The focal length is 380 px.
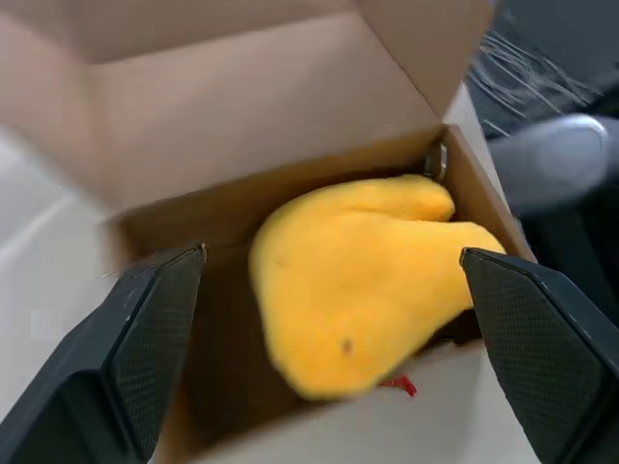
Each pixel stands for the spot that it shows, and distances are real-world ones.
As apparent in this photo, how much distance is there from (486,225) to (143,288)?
157mm

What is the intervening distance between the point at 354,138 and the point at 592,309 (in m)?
0.139

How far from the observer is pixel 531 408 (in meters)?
0.072

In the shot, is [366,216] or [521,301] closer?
[521,301]

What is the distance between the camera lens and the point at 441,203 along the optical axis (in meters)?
0.185

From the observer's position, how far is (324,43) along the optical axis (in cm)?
23.2

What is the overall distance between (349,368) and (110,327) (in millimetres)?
96

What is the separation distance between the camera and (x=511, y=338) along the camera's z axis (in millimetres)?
79

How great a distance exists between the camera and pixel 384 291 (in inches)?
5.83

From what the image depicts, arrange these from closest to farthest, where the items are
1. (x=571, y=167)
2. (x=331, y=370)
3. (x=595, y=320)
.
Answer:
(x=595, y=320) → (x=331, y=370) → (x=571, y=167)

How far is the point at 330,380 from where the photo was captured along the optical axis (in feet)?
0.454

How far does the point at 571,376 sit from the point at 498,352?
0.021 metres

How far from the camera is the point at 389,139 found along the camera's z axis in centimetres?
19.0

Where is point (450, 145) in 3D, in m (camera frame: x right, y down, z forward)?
(0.071, -0.045, 0.191)

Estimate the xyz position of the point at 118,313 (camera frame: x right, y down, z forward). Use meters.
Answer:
(-0.032, 0.014, 0.065)

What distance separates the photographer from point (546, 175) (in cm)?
36.8

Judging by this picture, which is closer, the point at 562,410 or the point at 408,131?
the point at 562,410

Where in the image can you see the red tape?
[397,385]
